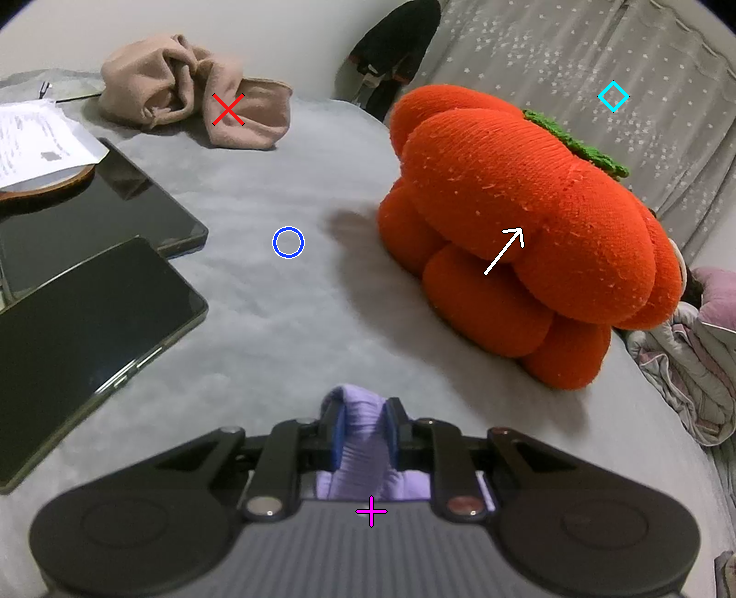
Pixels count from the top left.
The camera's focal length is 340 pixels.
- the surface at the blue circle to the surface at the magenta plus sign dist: 28.2 centimeters
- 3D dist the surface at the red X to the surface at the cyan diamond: 237.1 centimeters
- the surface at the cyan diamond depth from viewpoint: 140.6 centimeters
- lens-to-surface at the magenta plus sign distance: 6.2 centimeters
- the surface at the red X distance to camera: 42.2 centimeters
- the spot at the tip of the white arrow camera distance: 22.1 centimeters
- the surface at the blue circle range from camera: 31.0 centimeters
